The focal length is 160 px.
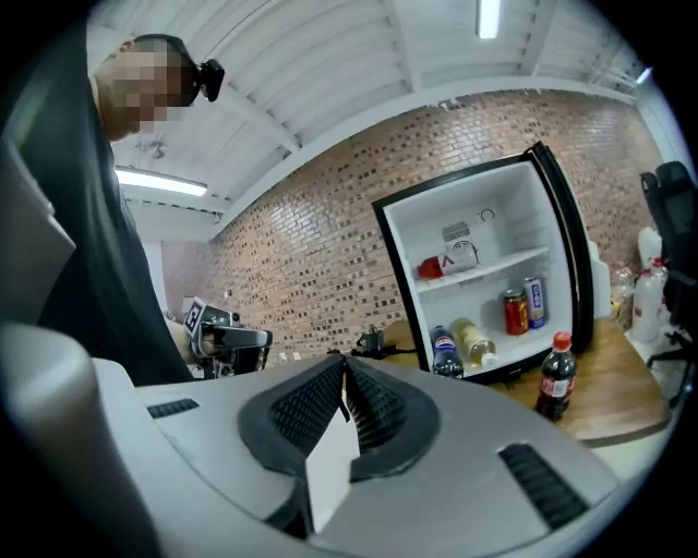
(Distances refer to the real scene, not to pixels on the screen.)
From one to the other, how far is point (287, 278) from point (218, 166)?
1.85 m

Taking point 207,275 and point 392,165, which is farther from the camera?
point 207,275

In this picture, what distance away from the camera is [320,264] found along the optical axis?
5.631 feet

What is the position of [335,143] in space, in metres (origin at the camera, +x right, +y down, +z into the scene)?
(-0.134, -1.468, 1.536)

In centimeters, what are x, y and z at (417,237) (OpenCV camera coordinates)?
(24.6, -13.5, 54.6)

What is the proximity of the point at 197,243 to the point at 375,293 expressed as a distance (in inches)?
155.69

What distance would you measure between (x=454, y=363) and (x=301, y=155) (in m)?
2.31

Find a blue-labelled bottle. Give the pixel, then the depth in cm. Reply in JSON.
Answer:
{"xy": [445, 350], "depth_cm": 36.7}

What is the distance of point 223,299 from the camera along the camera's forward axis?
8.352 ft

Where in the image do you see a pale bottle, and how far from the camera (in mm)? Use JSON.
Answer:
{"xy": [476, 342], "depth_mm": 334}

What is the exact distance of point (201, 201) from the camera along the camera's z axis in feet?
6.37

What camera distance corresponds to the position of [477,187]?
33.5 centimetres

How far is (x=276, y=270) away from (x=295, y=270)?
305 millimetres

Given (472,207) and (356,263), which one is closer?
(472,207)

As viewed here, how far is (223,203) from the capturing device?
2257 millimetres

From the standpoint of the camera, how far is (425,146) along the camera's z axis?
1206mm

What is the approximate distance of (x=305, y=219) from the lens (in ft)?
5.75

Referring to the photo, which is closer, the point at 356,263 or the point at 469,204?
the point at 469,204

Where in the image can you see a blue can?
(533, 303)

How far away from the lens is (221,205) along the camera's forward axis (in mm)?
2246
